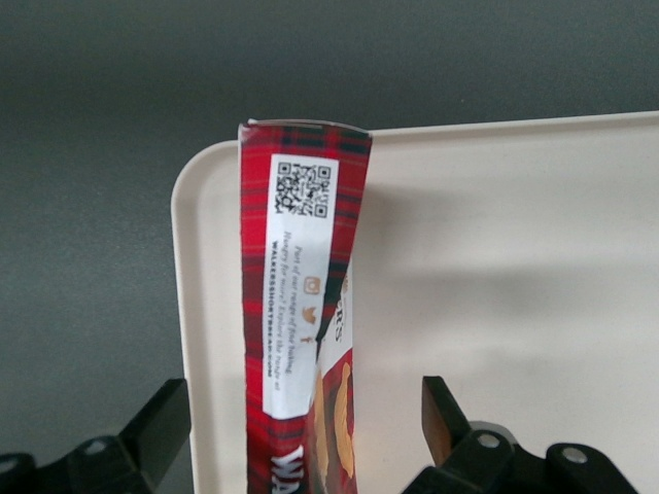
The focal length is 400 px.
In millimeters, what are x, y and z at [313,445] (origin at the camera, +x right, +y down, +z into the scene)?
(-5, 54, 111)

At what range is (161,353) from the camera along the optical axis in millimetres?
219

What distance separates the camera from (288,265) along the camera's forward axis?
3.96 inches

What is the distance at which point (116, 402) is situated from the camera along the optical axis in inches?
8.61

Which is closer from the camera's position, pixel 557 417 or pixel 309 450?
pixel 309 450

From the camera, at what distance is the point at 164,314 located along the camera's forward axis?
21.9 centimetres

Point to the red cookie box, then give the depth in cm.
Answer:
(301, 309), 10.1 cm

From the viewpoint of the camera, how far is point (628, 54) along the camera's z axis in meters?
0.221

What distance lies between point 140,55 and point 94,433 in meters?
0.210

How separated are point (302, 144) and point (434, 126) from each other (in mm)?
141

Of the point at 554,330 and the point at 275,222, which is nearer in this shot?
the point at 275,222

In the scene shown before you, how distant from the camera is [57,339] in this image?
0.218m

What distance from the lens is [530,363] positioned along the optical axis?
0.221 m

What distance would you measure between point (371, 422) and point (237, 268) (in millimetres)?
113

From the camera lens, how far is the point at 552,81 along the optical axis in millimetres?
220

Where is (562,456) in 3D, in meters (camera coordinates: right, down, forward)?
(0.055, 0.049, 0.095)

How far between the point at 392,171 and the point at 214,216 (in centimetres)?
10.0
